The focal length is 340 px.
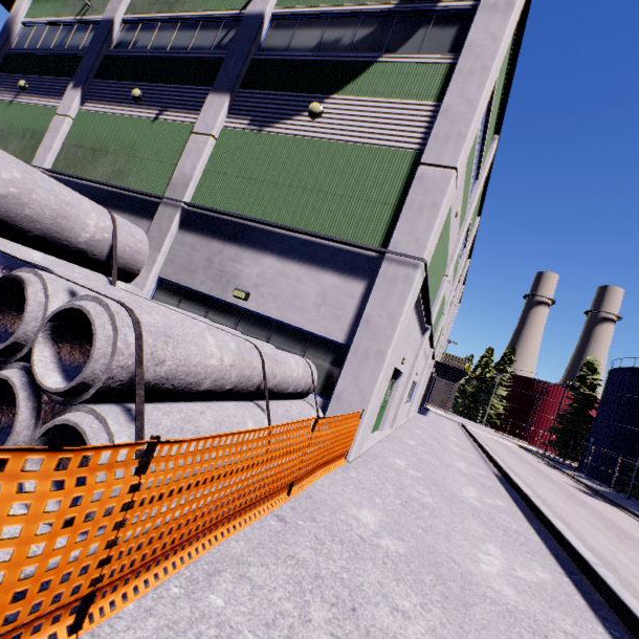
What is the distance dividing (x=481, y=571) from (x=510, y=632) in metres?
1.37

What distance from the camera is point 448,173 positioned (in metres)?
8.35

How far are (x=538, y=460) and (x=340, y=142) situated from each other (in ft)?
119

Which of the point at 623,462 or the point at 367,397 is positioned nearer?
the point at 367,397

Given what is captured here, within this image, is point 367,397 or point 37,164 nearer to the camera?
point 367,397

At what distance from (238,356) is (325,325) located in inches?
162

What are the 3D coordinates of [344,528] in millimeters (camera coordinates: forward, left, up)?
(4640, -350, -2923)

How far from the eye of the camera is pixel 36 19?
17.7m

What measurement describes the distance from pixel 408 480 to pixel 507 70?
15376 millimetres

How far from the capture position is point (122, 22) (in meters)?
15.1

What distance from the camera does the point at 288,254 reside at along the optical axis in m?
9.64

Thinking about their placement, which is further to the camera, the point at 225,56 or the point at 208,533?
the point at 225,56

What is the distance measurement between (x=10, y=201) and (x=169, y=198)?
15.7 feet

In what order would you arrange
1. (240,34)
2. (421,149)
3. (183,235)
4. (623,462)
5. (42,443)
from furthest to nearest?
(623,462)
(240,34)
(183,235)
(421,149)
(42,443)

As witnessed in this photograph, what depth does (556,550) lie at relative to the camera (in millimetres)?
8092

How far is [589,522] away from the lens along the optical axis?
11.9 metres

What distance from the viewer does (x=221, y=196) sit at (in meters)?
10.9

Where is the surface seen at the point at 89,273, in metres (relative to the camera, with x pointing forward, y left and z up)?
(8.42, 5.68, 1.12)

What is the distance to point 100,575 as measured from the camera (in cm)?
205

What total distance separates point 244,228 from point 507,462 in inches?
831

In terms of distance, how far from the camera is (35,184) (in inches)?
293

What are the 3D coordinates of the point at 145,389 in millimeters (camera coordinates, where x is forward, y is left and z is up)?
(3512, 1811, -728)

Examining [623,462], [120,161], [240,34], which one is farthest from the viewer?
[623,462]
